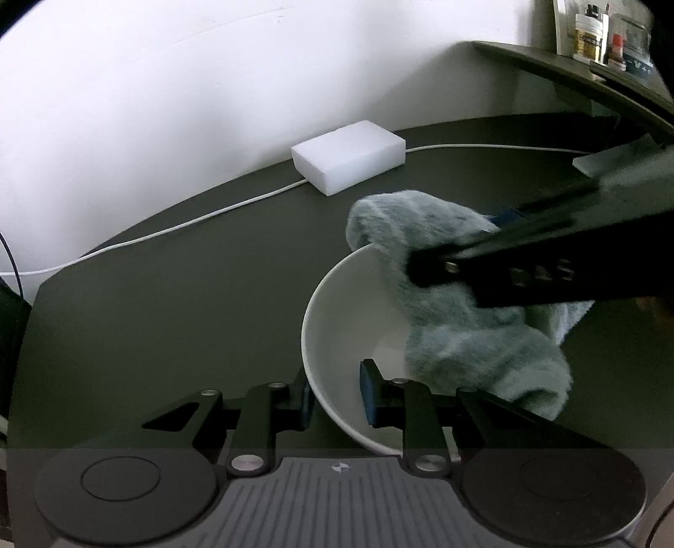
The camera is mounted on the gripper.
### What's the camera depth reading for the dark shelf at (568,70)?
21.0 centimeters

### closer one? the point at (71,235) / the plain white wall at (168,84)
the plain white wall at (168,84)

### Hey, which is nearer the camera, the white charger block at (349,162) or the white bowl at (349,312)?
the white bowl

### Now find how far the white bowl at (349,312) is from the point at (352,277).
1.7 centimeters

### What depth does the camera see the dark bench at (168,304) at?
23.7 centimeters

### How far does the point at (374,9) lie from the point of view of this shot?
25.1 centimeters

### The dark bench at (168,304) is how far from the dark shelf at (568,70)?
45.8 centimeters

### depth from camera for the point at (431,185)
28.9 centimeters

